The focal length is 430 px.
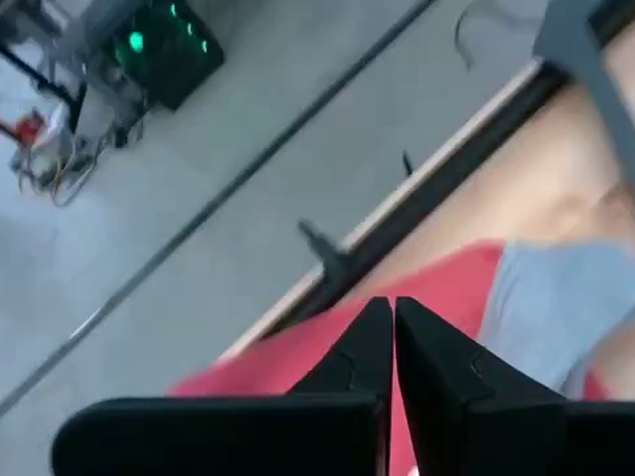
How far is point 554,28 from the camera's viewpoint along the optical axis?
35.5 cm

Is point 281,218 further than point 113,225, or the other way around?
point 113,225

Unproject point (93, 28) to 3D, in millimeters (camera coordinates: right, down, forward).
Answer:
(-1198, -1127, 2417)

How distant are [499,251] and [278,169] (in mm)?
1749

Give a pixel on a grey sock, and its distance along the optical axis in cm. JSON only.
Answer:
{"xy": [564, 308], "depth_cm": 21.2}

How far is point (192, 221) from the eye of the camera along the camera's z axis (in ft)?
6.780

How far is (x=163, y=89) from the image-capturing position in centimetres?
263.6

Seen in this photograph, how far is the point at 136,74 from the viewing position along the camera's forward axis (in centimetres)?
254.6

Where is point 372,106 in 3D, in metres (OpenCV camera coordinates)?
(0.241, -0.570, 1.848)

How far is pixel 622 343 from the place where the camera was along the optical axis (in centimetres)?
24.8

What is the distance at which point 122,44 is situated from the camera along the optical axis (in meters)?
2.480

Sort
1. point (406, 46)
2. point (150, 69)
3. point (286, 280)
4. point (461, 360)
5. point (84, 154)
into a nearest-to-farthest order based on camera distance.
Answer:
point (461, 360), point (286, 280), point (406, 46), point (150, 69), point (84, 154)

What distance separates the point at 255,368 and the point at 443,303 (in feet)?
0.463

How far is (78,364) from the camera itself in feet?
6.529

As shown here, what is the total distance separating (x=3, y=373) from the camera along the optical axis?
2241 millimetres

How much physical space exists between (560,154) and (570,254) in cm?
13.8

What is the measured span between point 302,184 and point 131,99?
5.515 feet

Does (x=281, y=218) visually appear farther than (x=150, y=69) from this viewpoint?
No
